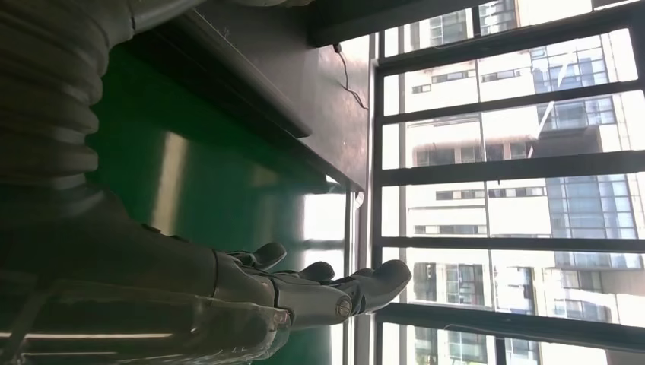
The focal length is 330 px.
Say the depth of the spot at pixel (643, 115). 205.4 centimeters
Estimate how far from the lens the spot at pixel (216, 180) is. 39.8 centimeters
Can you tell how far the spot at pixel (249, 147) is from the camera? 45.7 centimeters
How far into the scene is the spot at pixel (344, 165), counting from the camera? 66.3 centimeters
